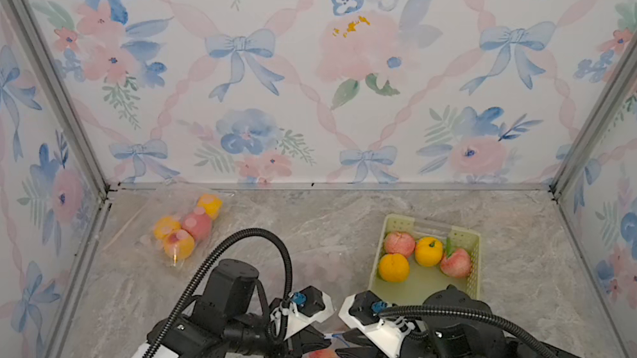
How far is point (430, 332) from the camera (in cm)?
51.8
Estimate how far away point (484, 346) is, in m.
0.50
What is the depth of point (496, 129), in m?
1.13
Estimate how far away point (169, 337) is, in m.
0.57
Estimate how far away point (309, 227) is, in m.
1.15
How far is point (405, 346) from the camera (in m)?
0.59
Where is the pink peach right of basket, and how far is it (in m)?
(457, 265), 1.007 m
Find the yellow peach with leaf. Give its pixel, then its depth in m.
(428, 251), 1.040 m
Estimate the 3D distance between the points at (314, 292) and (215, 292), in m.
0.13
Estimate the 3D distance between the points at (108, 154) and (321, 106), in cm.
53.6
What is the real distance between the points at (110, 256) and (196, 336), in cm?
58.3
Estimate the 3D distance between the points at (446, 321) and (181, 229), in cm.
72.2
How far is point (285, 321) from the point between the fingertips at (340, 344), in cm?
9.5
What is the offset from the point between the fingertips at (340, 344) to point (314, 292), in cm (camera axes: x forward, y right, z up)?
-3.7, -3.9, 7.9
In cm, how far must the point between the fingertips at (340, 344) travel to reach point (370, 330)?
11.8
